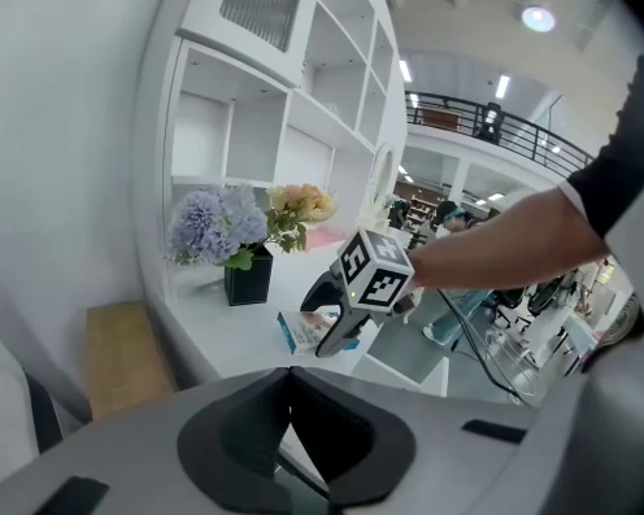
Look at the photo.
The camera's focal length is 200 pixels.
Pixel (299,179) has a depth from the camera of 0.938 m.
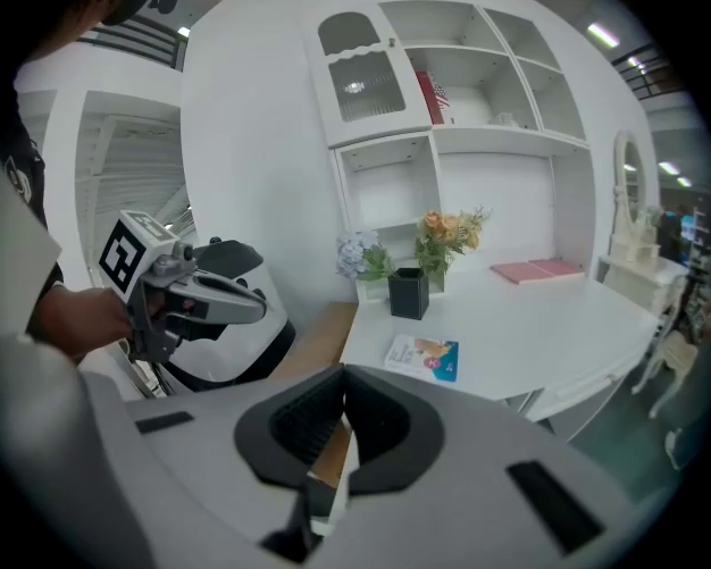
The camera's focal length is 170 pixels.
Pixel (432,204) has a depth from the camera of 0.507 m.
